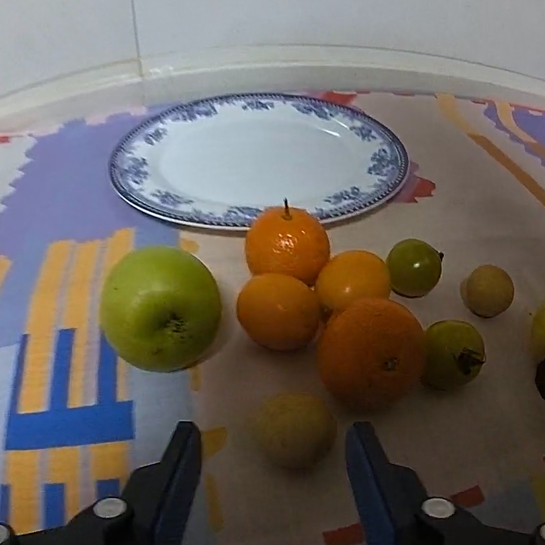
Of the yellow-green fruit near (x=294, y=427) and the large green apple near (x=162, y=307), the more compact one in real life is the yellow-green fruit.
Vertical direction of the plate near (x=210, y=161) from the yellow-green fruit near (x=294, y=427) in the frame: up
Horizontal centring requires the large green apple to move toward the right.
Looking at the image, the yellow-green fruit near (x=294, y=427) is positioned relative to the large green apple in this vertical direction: down.
